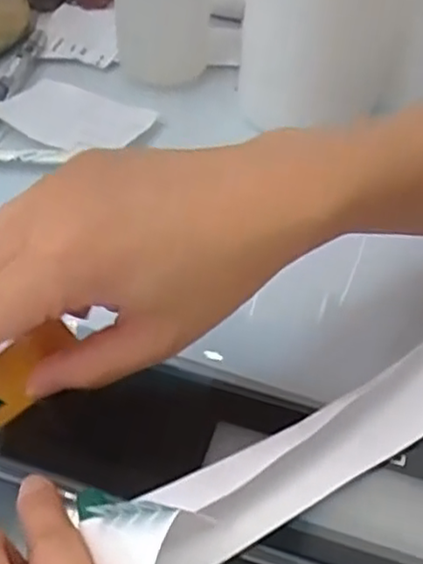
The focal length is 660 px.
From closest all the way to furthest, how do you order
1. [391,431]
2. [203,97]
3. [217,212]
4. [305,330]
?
[217,212] < [391,431] < [305,330] < [203,97]

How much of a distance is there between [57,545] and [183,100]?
1.240 ft

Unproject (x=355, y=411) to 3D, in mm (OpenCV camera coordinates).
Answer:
(60, 55, 279)

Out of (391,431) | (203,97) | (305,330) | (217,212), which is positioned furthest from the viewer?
(203,97)

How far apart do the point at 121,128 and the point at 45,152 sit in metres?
0.057

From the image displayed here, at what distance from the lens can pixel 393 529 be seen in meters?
0.259

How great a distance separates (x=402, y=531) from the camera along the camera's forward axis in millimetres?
259

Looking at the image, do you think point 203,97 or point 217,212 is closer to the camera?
point 217,212

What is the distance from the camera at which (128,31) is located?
20.21 inches

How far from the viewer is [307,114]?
71.5 cm

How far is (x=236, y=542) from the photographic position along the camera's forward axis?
24.9 cm

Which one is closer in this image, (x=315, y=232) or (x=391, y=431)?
(x=315, y=232)

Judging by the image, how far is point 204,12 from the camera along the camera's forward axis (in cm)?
55.5

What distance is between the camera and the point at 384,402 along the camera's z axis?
0.283 meters

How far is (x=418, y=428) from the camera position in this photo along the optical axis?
0.925 ft

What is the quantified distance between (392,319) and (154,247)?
22.8cm

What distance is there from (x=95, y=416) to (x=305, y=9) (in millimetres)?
422

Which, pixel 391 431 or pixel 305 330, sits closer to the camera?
pixel 391 431

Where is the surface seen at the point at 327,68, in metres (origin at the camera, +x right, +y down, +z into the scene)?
(0.110, -0.203, 0.649)

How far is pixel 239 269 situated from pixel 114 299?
0.046 meters

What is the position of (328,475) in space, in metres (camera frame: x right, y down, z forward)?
(0.047, 0.079, 0.267)

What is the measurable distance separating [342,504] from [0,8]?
0.449 m

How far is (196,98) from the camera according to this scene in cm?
51.5
